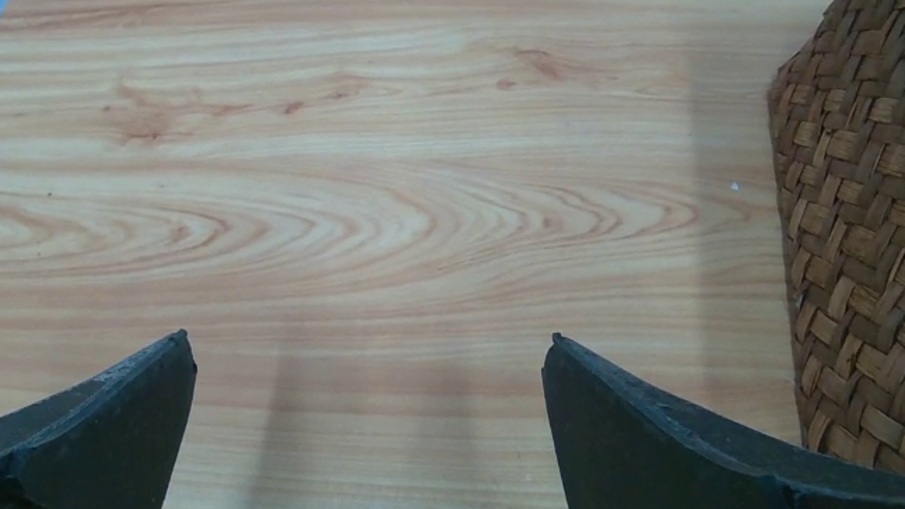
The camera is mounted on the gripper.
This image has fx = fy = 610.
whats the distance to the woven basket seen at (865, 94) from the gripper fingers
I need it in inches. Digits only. 6.7
